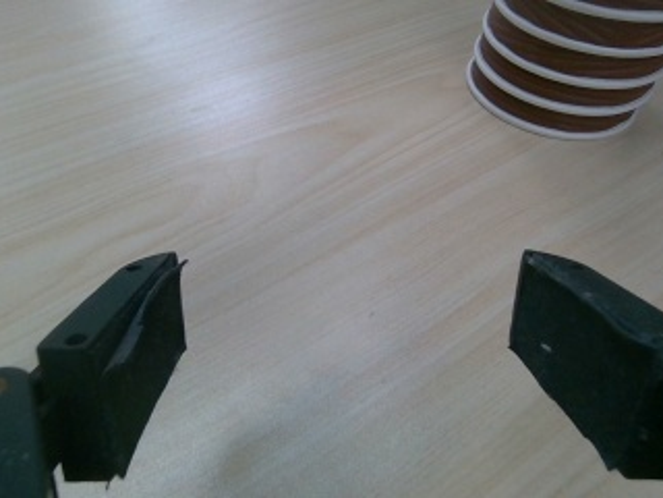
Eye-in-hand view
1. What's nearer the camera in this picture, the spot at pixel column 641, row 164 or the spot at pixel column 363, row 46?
The nearer one is the spot at pixel column 641, row 164.
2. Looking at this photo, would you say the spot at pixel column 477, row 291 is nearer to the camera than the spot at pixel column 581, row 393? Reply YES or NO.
NO
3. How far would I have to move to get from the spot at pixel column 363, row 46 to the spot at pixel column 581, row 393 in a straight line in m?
That's roughly 0.241 m.
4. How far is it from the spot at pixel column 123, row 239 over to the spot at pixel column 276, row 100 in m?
approx 0.109 m
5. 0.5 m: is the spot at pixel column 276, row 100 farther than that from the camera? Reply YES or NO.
NO
